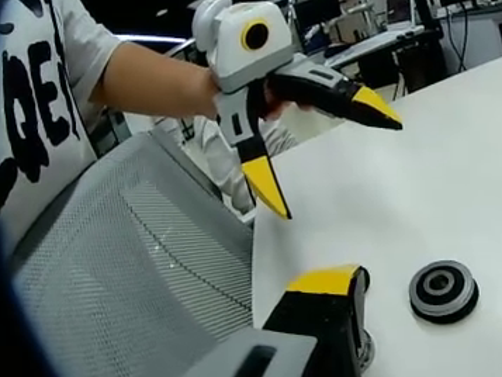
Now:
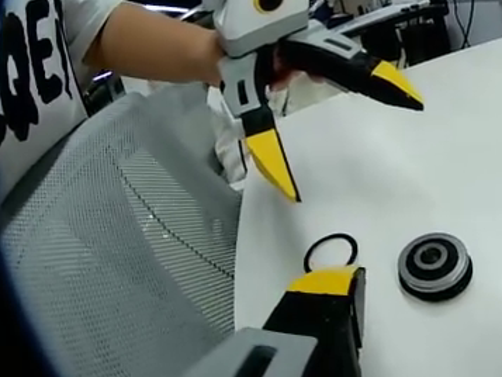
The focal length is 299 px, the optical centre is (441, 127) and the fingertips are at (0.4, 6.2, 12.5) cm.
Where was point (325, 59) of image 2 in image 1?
[311, 89]
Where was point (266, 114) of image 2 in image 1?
[258, 142]
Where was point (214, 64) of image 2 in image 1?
[210, 99]
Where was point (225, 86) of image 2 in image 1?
[221, 119]
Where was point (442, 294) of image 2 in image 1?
[450, 316]
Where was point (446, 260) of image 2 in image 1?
[453, 286]
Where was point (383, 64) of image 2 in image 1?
[363, 89]
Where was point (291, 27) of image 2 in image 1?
[277, 62]
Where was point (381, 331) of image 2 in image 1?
[395, 353]
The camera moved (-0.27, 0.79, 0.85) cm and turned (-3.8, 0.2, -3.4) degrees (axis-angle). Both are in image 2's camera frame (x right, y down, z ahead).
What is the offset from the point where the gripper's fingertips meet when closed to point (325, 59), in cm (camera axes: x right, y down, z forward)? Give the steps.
Same point in image 1: (311, 89)
Lens distortion: too large to triangulate
Estimated depth ≈ 22.4 cm
Right of the camera ≈ -9.4 cm
Down from the camera ≈ -5.5 cm
From the fingertips = (right, down, depth) - fingertips = (-9.4, -5.5, 22.4) - (0.4, 6.2, 12.5) = (-9.8, -11.7, 9.9) cm
Would closing now pinch that exact spot? no
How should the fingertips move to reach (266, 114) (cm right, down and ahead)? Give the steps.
Same point in image 1: (258, 142)
Lens distortion: too large to triangulate
Estimated depth ≈ 17.1 cm
Right of the camera ≈ -11.5 cm
Down from the camera ≈ -0.9 cm
From the fingertips = (right, down, depth) - fingertips = (-11.5, -0.9, 17.1) - (0.4, 6.2, 12.5) = (-11.9, -7.1, 4.6) cm
Would closing now pinch that exact spot? no
